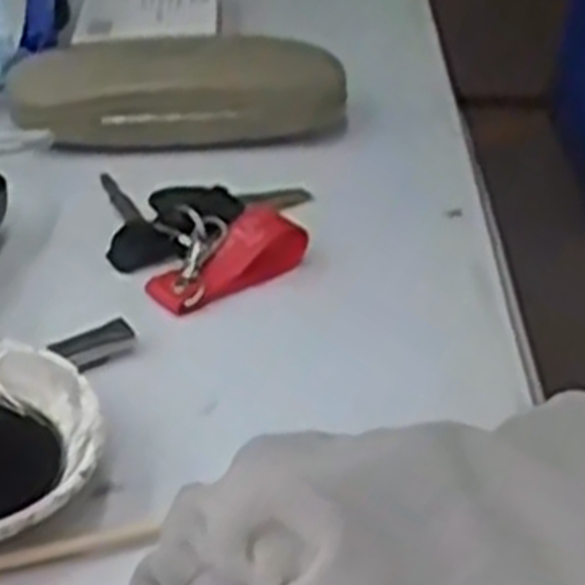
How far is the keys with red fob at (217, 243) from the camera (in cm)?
48.4
